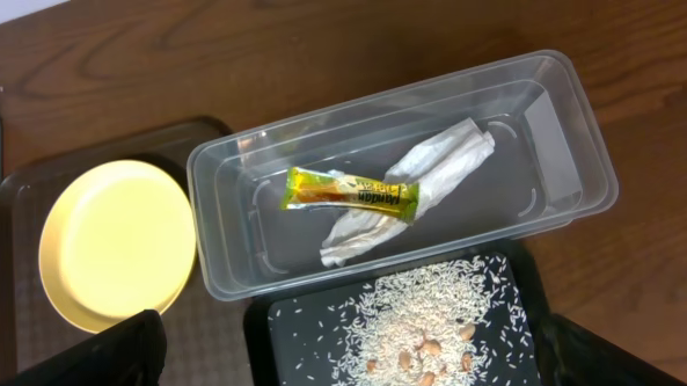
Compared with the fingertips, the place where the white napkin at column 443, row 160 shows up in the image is higher.
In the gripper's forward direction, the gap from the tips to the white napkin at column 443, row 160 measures 27.8 centimeters.
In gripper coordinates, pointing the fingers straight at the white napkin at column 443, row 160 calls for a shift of 9.3 centimeters to the right and 3.9 centimeters down.
